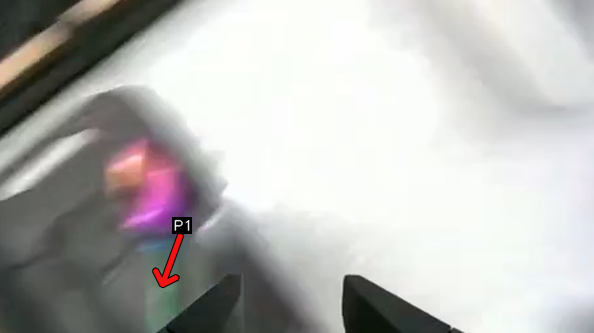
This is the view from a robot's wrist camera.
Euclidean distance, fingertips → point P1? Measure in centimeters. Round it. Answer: roughly 22 centimetres
